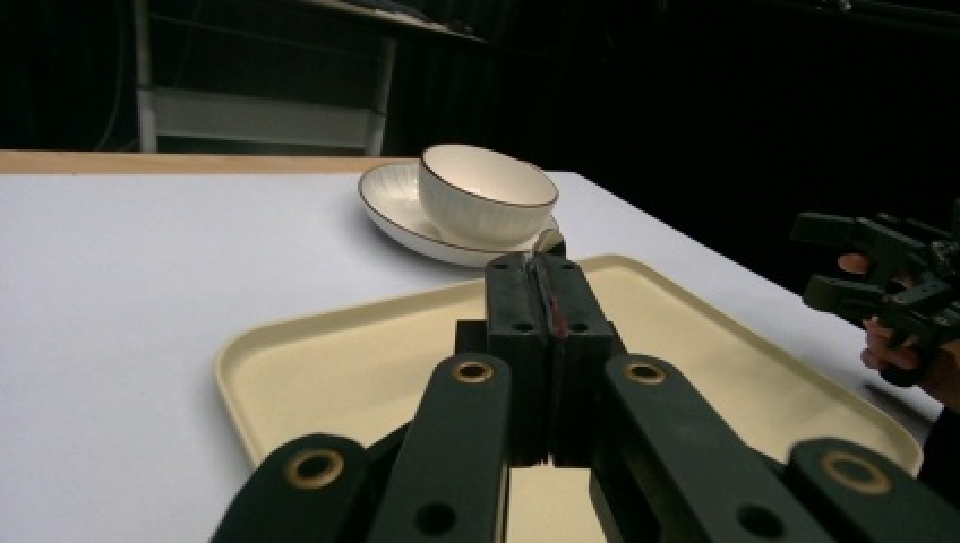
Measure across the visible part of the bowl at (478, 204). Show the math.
Actual size ≈ 10.1 cm
Opposite edges: (419, 187), (551, 209)
Size in the image = √((551 − 419)² + (209 − 187)²) = 134 px
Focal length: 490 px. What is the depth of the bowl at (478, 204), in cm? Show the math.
Distance from the camera = focal length × actual size ÷ size in the image = 490 × 10.1 ÷ 134 = 36.9 cm
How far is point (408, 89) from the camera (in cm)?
190.5
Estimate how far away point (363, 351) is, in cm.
28.0
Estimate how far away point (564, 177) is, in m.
0.705
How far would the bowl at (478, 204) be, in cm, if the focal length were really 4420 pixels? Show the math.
Distance from the camera = focal length × actual size ÷ size in the image = 4420 × 10.1 ÷ 134 = 333.1 cm
